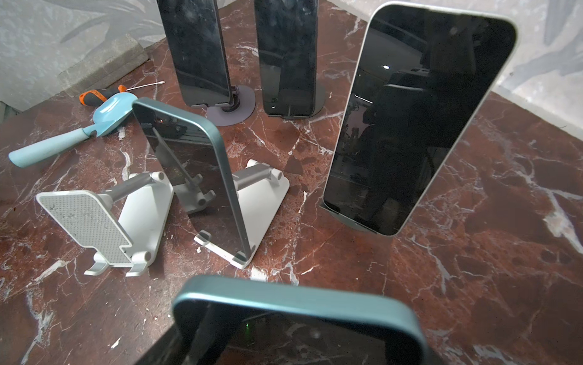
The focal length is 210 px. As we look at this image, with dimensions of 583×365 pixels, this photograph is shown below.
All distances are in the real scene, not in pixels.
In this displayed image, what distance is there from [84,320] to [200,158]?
0.250 m

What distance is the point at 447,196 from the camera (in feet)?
0.764

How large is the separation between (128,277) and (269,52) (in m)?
0.299

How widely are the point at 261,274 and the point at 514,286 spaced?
0.230 m

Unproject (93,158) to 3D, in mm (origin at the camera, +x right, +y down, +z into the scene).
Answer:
(-323, -37, 343)

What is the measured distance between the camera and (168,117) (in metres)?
0.123

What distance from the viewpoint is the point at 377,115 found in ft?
0.477

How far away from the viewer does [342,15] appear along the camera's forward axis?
42.2 centimetres

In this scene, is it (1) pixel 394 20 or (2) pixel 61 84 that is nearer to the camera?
(1) pixel 394 20

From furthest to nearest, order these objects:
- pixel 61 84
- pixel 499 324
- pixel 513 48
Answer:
1. pixel 61 84
2. pixel 499 324
3. pixel 513 48

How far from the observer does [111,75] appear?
425 millimetres

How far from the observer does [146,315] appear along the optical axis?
22.1 cm

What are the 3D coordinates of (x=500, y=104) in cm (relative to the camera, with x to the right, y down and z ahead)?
(26.4, -9.2, 27.6)

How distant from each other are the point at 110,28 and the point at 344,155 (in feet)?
2.121

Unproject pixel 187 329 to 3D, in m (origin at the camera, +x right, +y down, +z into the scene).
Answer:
(-0.030, 0.040, 0.061)

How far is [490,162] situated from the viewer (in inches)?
9.57

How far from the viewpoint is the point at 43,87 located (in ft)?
1.624

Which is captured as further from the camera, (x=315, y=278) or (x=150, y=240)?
(x=150, y=240)

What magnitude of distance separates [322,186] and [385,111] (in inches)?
5.11

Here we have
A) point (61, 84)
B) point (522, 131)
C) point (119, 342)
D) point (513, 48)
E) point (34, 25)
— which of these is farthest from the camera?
point (34, 25)

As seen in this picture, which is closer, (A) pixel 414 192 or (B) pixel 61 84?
(A) pixel 414 192

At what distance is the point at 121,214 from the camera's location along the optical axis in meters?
0.273

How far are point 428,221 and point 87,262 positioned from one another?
1.315 feet
